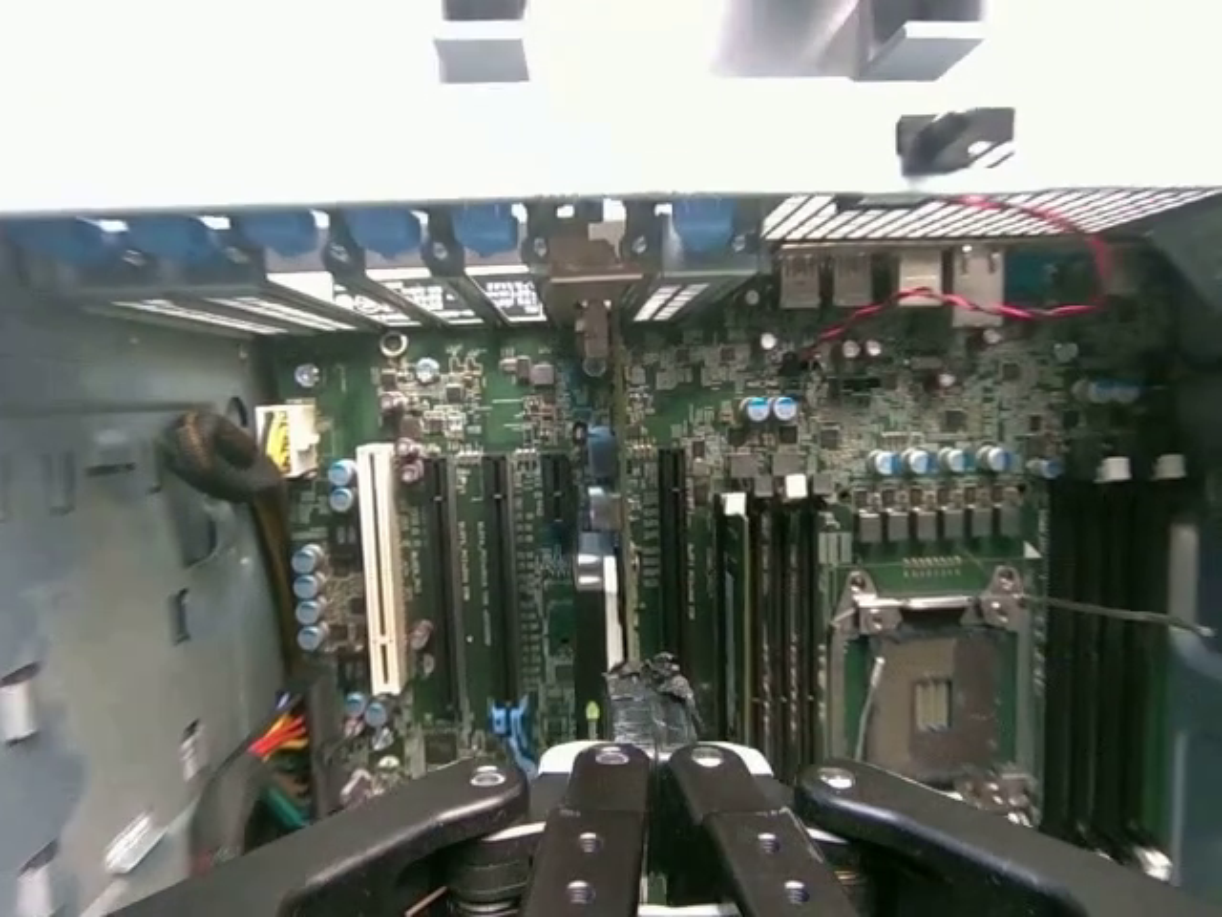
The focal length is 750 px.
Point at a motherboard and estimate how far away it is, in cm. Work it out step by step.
Location: (774, 491)
Edge pixels: (293, 531), (1050, 547)
Size in pixels = sqrt((1050 - 293)^2 + (547 - 531)^2) = 757 px
Real size ≈ 27.6 cm
Depth = focal length * real size / size in pixels = 750 * 27.6 / 757 = 27.3 cm
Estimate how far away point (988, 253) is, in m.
0.24
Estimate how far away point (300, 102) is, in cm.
11.0
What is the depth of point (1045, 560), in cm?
27.7
